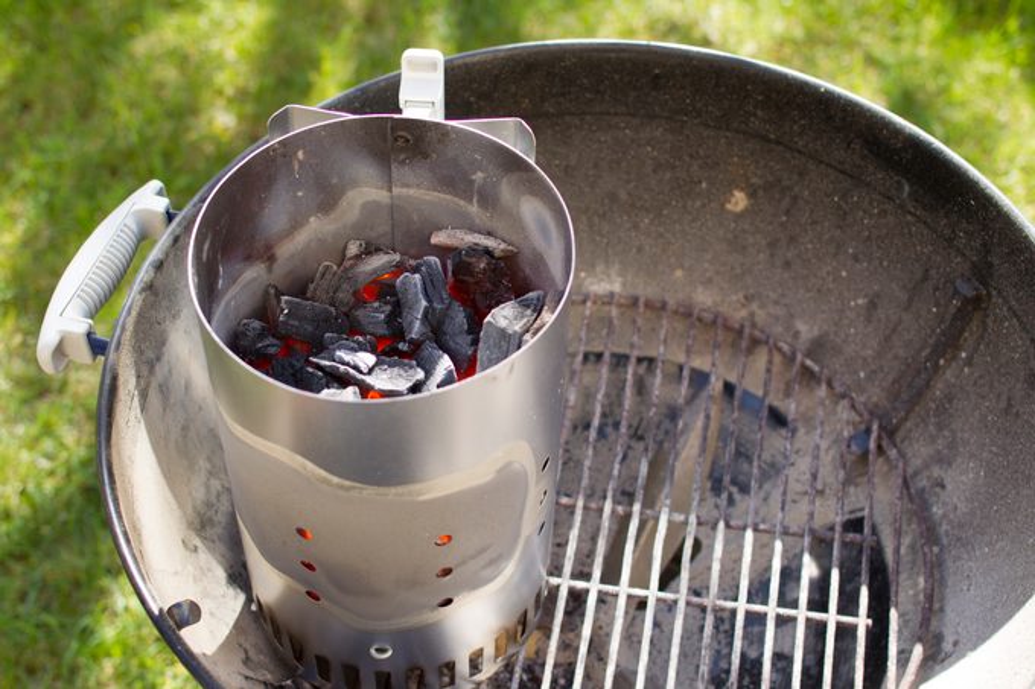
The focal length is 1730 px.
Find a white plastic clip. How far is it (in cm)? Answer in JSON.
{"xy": [422, 84], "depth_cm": 100.0}
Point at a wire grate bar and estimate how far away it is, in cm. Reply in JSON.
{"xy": [751, 519], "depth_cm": 111.8}
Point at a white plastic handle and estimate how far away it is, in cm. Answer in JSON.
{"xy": [98, 277], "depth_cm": 100.3}
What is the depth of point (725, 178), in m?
1.219
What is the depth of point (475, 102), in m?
1.197
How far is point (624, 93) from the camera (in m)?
1.197
